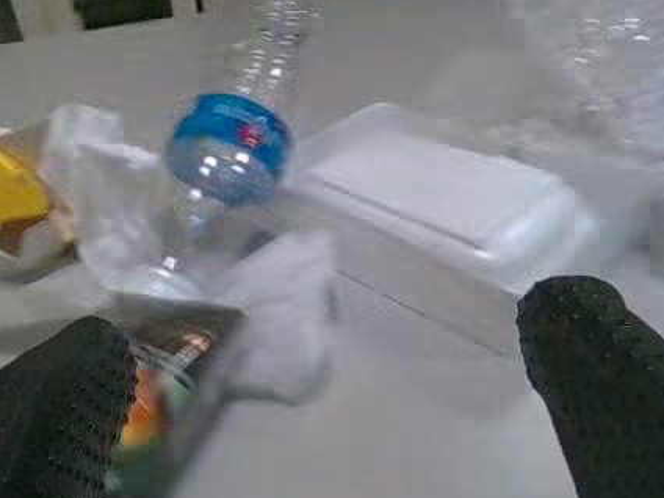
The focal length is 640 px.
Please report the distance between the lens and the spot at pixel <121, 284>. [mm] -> 219 millimetres.
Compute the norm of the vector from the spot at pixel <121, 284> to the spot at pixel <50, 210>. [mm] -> 41 millimetres.
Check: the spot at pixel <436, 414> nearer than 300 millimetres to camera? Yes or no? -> Yes.
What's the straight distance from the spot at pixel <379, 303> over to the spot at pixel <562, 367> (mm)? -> 161 millimetres.
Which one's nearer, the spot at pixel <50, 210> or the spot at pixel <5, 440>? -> The spot at pixel <5, 440>.
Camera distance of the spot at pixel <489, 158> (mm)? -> 289 millimetres.
